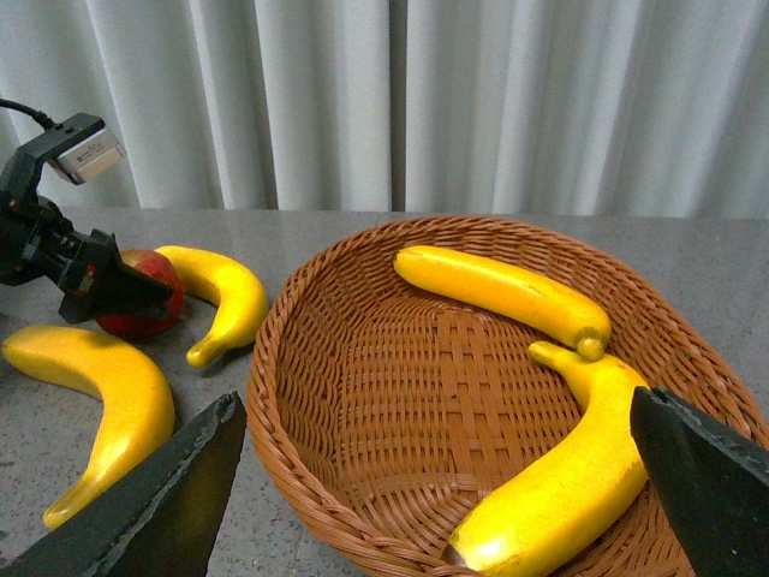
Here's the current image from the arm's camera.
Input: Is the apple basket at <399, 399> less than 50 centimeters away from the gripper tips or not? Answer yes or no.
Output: Yes
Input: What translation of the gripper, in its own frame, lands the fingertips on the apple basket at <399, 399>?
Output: 0.1 centimeters right, then 14.6 centimeters down, then 16.0 centimeters forward
